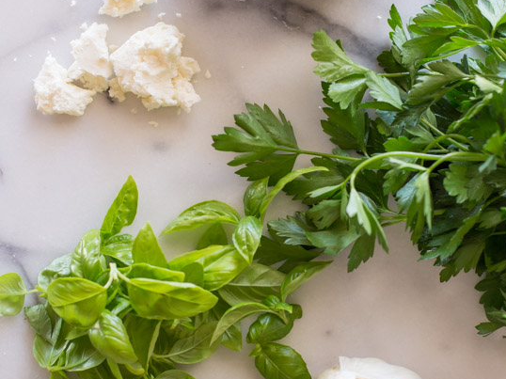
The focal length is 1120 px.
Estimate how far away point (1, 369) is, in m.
0.442
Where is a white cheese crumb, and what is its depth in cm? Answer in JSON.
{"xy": [155, 69], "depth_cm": 43.2}
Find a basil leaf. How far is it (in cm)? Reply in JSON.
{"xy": [167, 299], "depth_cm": 40.4}
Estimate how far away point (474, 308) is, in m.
0.447
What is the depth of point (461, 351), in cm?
44.7
